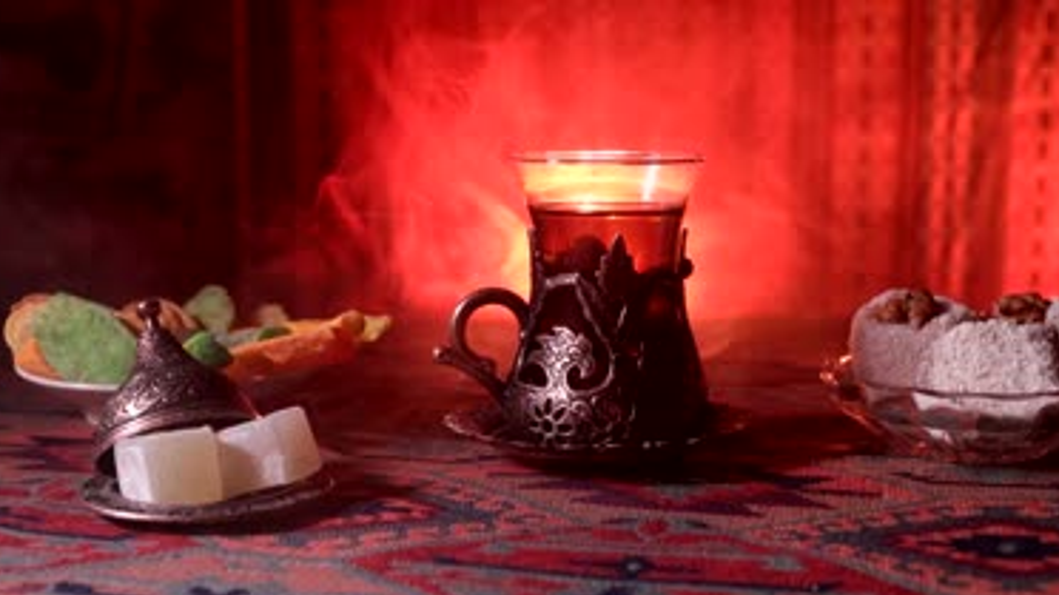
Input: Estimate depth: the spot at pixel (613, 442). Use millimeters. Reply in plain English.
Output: 787 mm.
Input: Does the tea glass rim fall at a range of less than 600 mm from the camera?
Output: no
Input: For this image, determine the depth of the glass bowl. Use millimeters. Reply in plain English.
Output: The depth is 790 mm.
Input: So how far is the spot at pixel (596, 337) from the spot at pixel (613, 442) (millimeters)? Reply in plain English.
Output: approx 34 mm
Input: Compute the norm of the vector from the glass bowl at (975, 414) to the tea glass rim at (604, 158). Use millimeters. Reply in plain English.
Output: Straight line: 144 mm.
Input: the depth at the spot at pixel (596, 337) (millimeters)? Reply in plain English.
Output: Close to 787 mm.
